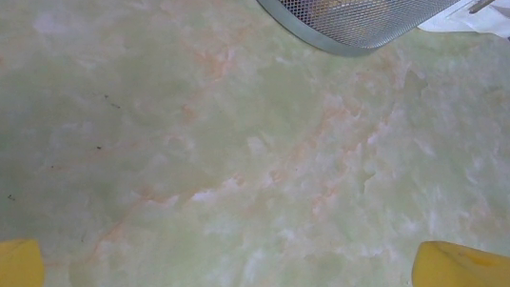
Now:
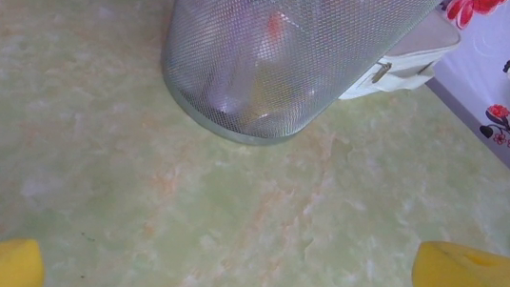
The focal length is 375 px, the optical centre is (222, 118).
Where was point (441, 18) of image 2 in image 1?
out of view
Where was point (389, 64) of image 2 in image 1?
out of view
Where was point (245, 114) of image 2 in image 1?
[328, 1]
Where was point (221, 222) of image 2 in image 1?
[275, 127]
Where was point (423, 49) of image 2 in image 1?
out of view
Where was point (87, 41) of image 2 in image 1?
out of view
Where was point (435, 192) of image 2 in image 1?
[507, 156]
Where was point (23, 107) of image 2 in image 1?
out of view
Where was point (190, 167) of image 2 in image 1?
[247, 54]
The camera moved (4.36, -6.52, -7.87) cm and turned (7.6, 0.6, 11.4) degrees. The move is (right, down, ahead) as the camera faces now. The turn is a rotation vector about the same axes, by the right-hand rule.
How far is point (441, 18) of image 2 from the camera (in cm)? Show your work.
Same point in image 1: out of view, so can't triangulate
Depth ≈ 61.0 cm
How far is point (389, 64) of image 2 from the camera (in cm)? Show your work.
Same point in image 1: out of view, so can't triangulate
Depth ≈ 48.7 cm
